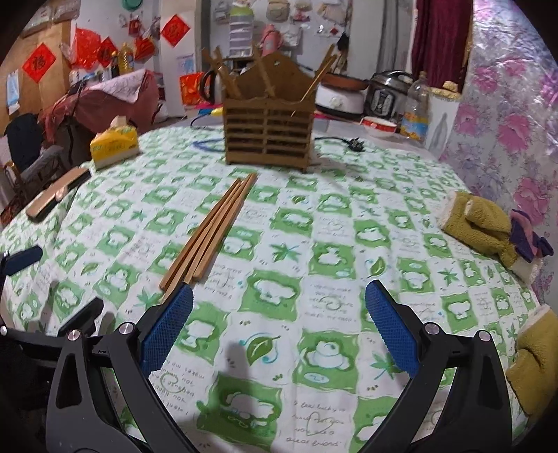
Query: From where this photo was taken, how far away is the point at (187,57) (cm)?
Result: 170.0
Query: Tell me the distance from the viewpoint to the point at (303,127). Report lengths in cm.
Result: 30.4
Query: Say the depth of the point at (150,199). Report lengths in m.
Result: 0.257
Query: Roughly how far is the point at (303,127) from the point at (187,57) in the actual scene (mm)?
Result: 2445
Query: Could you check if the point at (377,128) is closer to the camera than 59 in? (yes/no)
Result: yes
